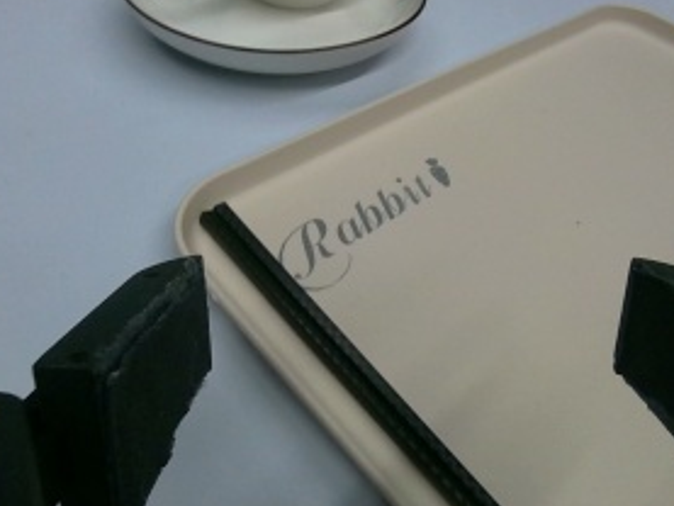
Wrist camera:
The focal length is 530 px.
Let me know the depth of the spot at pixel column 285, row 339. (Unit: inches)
About 7.7 inches.
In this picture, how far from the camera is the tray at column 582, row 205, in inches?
About 9.9 inches.
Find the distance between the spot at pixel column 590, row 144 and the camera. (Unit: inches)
About 11.2 inches.
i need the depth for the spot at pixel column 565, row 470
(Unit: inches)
About 6.7 inches.
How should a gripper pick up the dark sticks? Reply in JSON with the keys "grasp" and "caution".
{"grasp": "Close the jaws across both sticks near the middle of their length, squeezing from the sides.", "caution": "Grip gently and keep the sticks together so that neither one slips or rolls away."}
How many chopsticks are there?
There are two chopsticks.
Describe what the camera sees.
A beige tray with rounded corners rests on a pale bluish surface, with a pair of black chopsticks lying along one side and grey lettering printed on it. Part of a white dish with a dark rim is visible at the top. The black jaws of the gripper show at the left and right edges.
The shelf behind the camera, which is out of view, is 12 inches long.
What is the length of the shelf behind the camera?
12 inches
